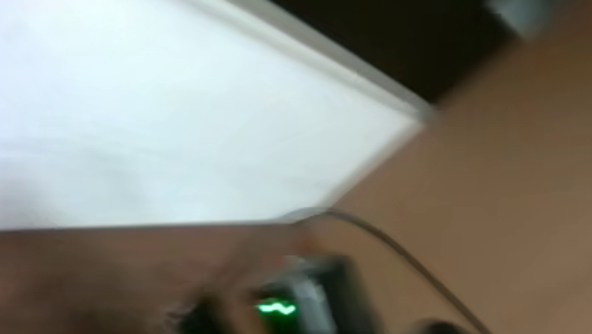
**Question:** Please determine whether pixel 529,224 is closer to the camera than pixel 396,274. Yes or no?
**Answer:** yes

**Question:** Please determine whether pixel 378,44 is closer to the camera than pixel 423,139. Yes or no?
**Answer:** yes

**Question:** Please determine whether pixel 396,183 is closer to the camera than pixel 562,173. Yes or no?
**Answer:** no

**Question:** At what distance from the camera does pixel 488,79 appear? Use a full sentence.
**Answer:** From the viewpoint of this photo, pixel 488,79 is 947mm away.

